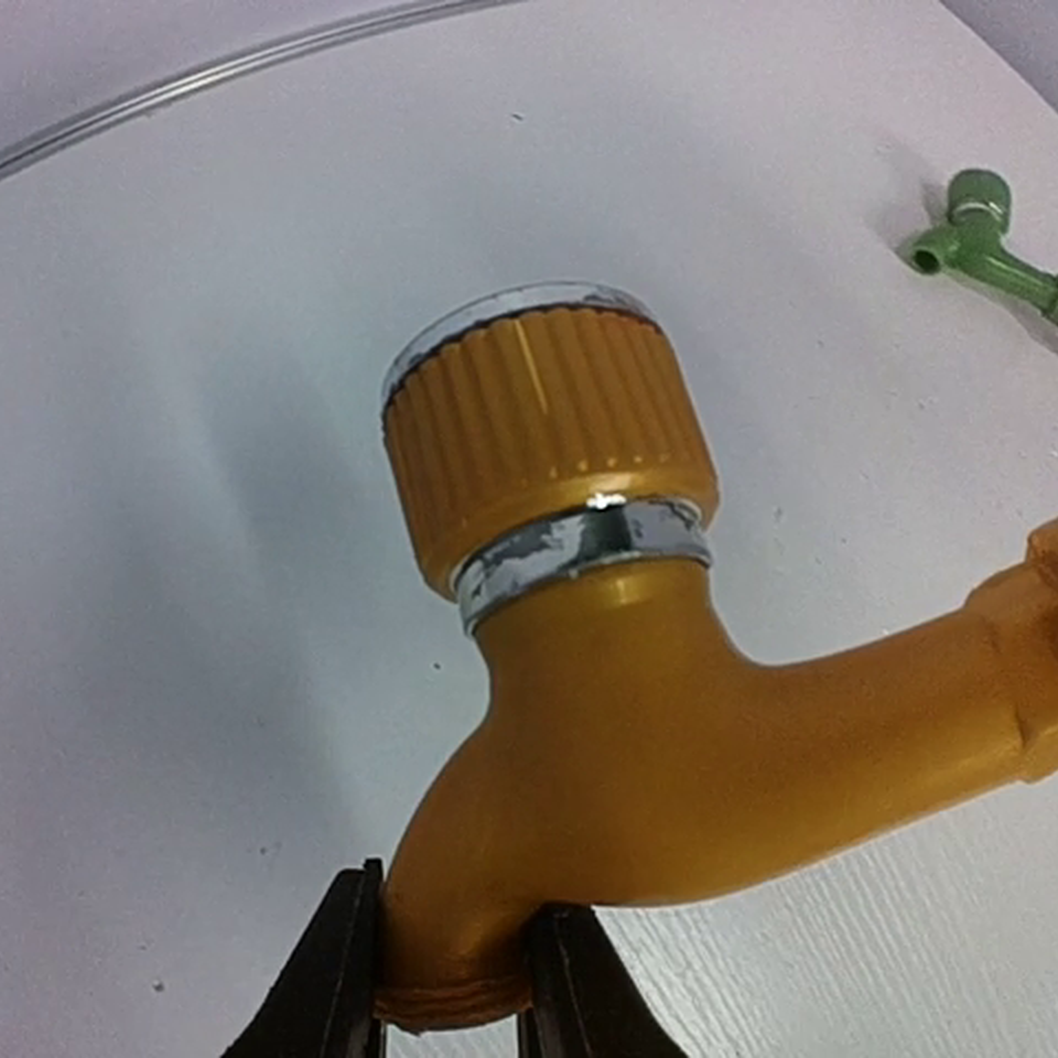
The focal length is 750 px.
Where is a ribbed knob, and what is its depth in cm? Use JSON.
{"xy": [532, 406], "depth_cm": 7.9}
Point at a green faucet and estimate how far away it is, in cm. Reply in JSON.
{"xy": [962, 243], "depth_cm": 30.7}
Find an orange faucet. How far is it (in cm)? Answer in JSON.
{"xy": [644, 765], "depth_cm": 7.0}
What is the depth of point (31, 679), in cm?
23.2
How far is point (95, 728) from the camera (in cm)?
22.8
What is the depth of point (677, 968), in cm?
21.2
